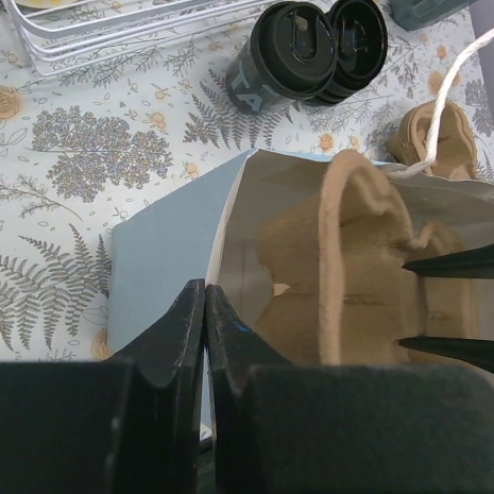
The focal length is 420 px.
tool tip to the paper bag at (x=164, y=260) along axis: 6.7 centimeters
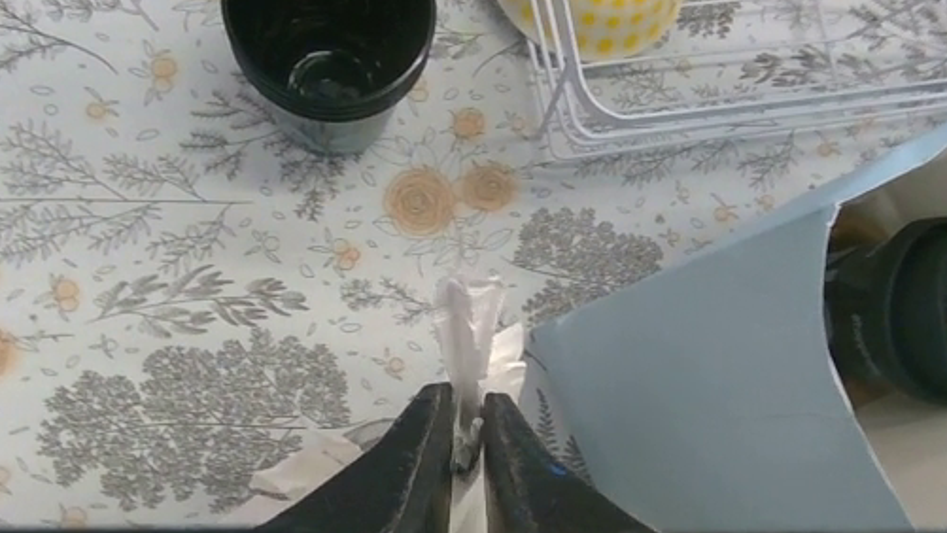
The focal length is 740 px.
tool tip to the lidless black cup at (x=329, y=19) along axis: 27.2 centimeters
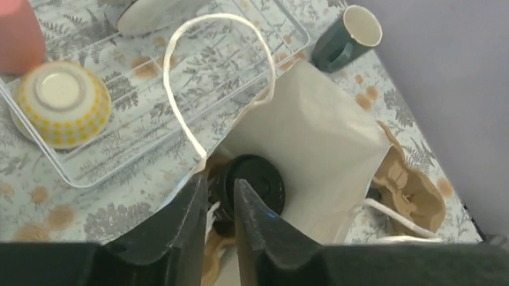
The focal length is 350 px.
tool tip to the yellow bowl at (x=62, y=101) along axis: 21.4 centimeters
